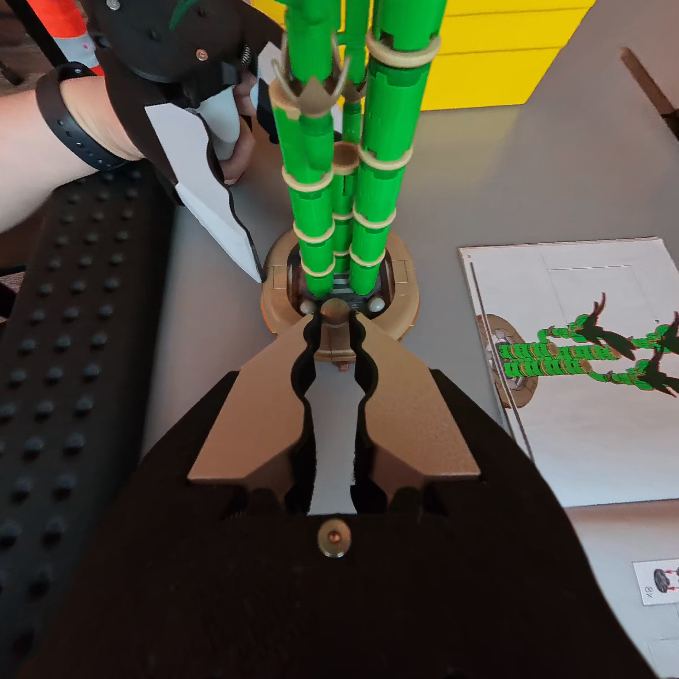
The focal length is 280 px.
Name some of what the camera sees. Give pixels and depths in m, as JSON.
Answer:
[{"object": "tan pot", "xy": [402, 305], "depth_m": 0.167}, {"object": "small round tan stud", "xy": [332, 308], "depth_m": 0.149}, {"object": "open booklet", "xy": [587, 367], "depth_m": 0.205}]

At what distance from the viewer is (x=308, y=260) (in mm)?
135

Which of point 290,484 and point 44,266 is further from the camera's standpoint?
point 44,266

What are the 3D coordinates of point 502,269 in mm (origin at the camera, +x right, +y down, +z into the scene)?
(135, -58, 236)

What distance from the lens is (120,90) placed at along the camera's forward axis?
14.6 centimetres

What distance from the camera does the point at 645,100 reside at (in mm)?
315

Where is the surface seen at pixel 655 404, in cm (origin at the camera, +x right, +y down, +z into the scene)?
(21.5, 4.4, 19.4)

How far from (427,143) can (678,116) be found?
0.278 meters

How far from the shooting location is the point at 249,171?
0.273 meters

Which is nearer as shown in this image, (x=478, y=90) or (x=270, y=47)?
(x=270, y=47)

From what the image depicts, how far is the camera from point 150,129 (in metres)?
0.149

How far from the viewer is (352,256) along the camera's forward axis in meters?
0.140

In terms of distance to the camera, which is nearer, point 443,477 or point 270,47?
point 443,477

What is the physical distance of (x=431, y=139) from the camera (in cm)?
29.1

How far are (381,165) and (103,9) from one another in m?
0.178

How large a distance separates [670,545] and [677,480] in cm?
3.9

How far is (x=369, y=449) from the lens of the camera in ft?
0.233

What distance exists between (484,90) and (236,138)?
0.874 ft
